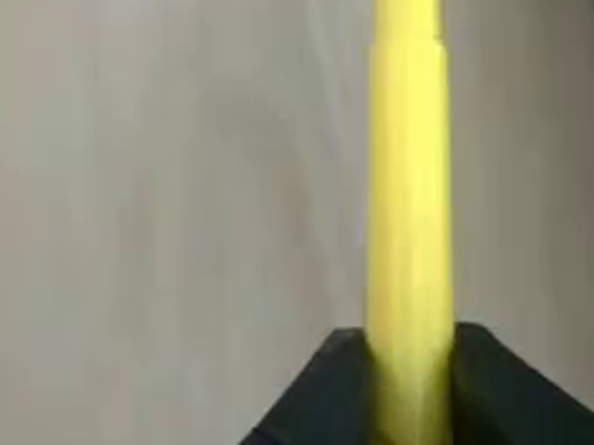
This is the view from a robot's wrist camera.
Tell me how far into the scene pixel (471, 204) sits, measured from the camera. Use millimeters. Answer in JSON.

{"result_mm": 174}

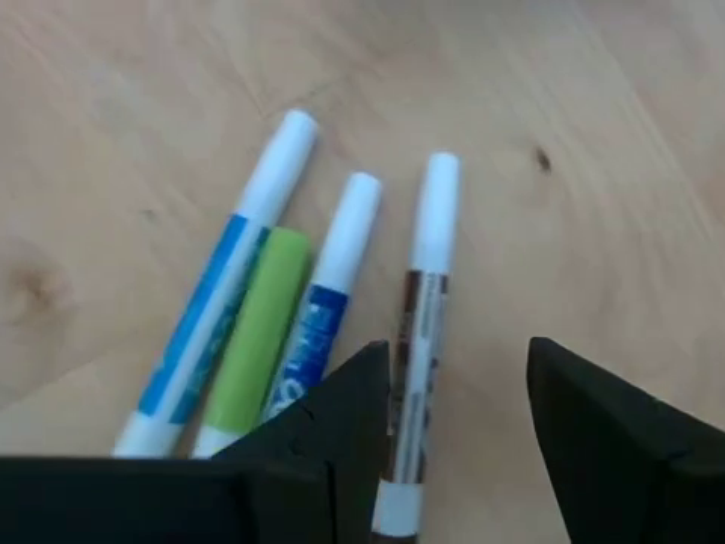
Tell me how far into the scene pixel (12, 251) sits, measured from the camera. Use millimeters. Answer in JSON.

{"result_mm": 125}

